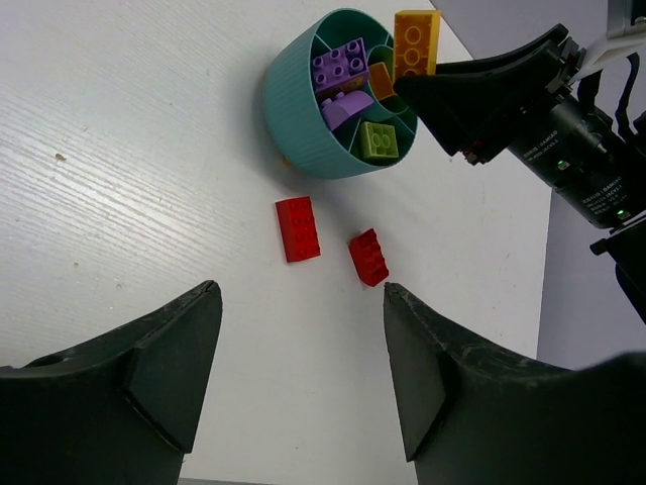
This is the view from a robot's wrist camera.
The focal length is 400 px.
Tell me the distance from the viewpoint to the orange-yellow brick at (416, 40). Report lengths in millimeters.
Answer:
309
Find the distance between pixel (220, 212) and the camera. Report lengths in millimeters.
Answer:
369
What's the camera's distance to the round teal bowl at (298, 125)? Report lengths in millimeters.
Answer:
354
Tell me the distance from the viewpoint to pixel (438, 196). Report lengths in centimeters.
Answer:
60
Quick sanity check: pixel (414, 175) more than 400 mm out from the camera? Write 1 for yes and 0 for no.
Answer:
1
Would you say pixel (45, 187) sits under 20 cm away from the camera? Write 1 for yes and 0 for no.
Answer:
0
